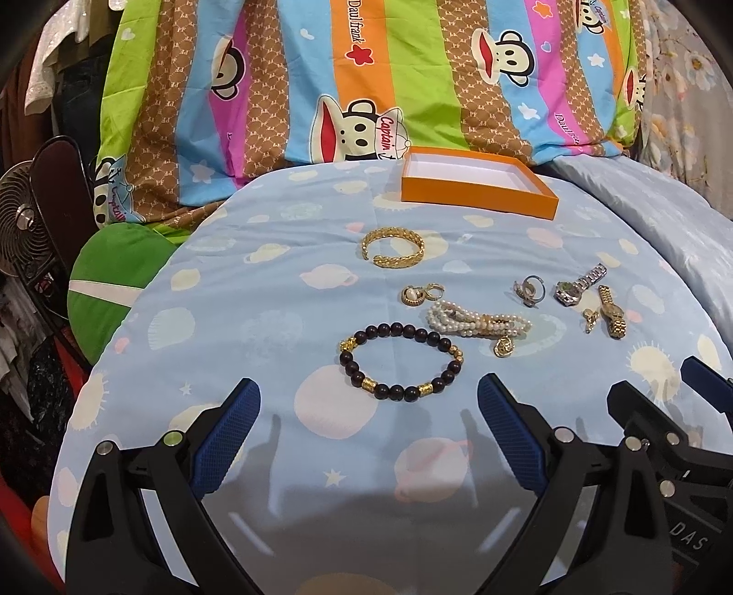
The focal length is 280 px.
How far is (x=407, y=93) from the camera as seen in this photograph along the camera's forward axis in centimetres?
50.2

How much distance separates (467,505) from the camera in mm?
97

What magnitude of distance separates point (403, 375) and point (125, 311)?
0.46 meters

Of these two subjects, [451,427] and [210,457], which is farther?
[451,427]

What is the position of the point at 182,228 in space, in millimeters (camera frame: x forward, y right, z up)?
(503, -398, 148)

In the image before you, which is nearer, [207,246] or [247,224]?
[207,246]

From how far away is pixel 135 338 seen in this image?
0.18 metres

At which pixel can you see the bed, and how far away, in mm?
(229, 321), 194 mm

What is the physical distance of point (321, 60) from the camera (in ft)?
1.47

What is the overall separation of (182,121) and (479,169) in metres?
0.60

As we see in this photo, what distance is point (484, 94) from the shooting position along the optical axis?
0.50 meters

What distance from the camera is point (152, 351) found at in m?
0.17

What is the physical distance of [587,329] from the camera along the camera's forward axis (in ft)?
0.54

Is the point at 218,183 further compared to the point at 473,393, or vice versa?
the point at 218,183

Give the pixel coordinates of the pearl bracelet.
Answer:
(479,323)

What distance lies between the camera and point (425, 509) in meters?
0.10

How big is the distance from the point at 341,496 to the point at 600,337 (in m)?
0.20

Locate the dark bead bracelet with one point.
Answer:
(401, 362)

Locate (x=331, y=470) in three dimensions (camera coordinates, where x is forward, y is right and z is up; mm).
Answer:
(116, -17, -83)

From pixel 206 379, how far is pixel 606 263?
0.39m
